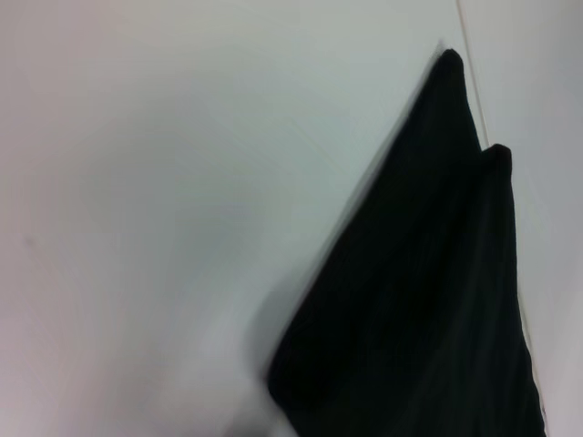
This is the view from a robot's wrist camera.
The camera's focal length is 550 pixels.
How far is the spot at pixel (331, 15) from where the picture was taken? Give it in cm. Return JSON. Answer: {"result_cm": 20.7}
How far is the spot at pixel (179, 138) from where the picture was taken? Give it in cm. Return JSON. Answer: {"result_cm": 15.1}
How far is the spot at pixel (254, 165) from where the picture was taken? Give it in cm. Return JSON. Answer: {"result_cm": 17.6}
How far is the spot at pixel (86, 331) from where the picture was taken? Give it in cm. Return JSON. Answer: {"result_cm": 13.1}
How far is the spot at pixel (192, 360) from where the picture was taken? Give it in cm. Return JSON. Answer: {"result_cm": 15.9}
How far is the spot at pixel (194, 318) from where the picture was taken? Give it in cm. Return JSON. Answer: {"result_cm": 15.9}
